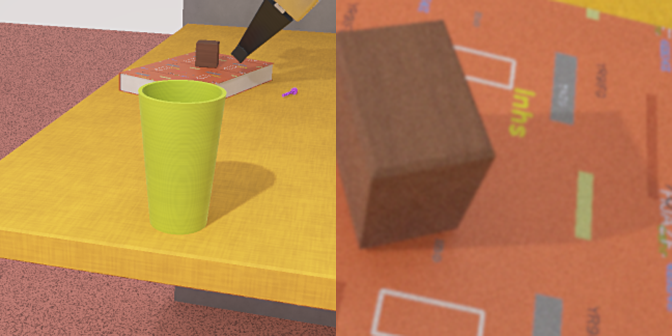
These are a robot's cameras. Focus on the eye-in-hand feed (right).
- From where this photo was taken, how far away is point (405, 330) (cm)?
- It's about 11.9 cm away.
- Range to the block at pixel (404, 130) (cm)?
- It's roughly 10.0 cm from the lens.
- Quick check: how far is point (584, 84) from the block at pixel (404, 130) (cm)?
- Best guess: 7.7 cm.
